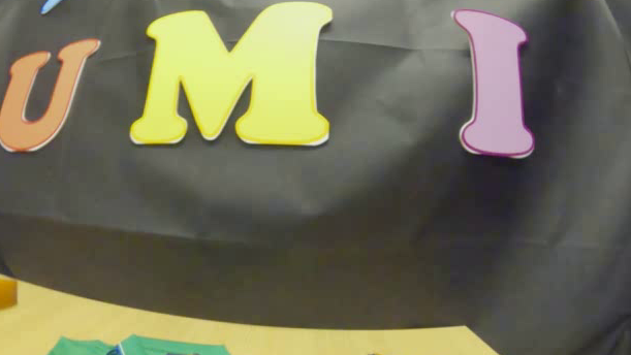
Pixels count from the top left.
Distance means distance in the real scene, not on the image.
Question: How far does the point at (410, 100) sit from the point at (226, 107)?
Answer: approx 30 cm

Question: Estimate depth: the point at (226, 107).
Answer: I'd estimate 53 cm.

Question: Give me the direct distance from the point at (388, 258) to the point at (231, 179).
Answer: Around 29 cm.

